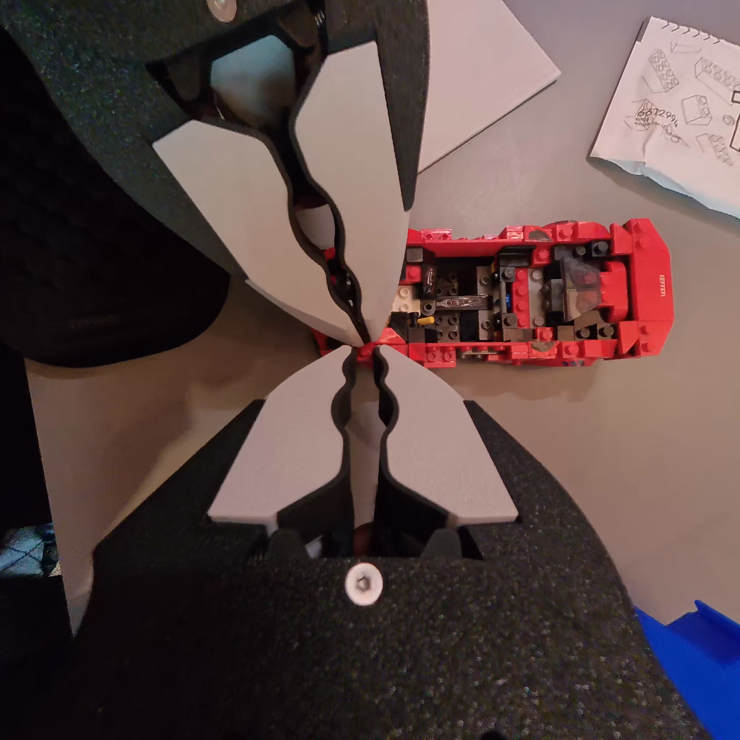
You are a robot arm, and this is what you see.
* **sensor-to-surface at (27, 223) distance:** 15.7 cm
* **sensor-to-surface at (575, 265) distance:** 14.6 cm
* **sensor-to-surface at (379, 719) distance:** 3.8 cm
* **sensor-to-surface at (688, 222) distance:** 17.7 cm
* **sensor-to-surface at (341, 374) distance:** 10.6 cm
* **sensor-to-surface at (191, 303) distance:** 16.1 cm
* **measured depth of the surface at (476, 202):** 17.8 cm
